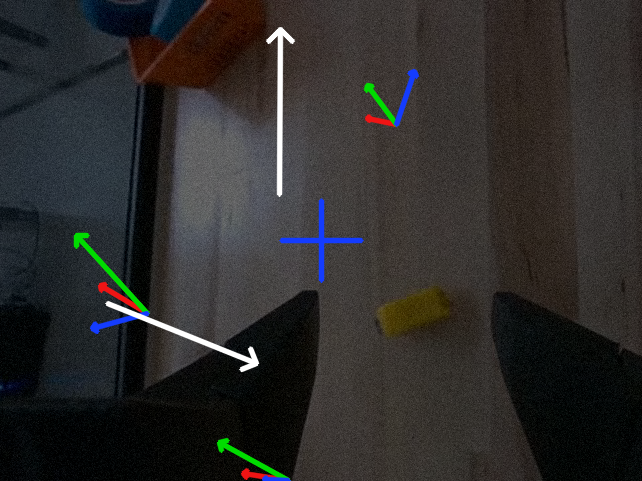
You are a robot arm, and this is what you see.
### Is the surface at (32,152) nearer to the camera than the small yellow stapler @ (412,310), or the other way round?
small yellow stapler @ (412,310)

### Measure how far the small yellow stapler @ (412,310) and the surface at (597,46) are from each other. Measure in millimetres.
166

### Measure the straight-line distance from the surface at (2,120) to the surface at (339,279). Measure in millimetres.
3718

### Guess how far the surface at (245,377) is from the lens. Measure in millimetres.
66

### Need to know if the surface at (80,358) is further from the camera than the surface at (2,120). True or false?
false

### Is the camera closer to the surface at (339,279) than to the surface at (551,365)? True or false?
false

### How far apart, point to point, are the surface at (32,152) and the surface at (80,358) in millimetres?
1418

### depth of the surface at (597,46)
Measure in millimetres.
205

